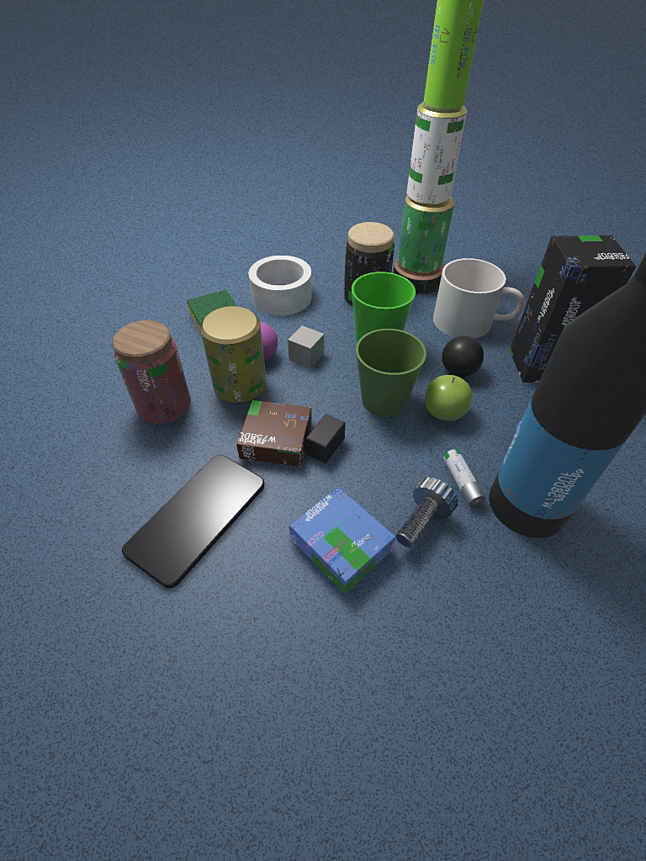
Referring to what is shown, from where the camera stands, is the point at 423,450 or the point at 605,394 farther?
the point at 423,450

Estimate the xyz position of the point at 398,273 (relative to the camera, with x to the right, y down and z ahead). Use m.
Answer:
(0.126, -0.262, 0.842)

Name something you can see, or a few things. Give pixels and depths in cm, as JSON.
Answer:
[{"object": "jar", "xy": [151, 371], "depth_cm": 58.8}]

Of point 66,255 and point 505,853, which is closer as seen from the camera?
point 505,853

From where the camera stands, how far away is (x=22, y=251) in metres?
0.936

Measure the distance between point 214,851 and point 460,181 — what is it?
4.020ft

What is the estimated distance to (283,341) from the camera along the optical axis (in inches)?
30.32

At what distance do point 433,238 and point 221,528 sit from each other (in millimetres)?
542

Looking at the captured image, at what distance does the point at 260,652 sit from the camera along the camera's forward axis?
47.5 centimetres

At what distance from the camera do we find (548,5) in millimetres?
2378

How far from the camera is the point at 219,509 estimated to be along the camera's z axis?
567 mm

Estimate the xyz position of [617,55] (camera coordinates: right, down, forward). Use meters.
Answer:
(1.065, -1.357, 1.823)

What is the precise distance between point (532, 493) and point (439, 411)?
17.0 centimetres

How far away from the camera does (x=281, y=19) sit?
7.112 feet

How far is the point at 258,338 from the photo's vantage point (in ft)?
2.060

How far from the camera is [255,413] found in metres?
0.634

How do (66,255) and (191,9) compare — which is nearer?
(66,255)

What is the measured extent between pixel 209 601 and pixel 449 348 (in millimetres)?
445
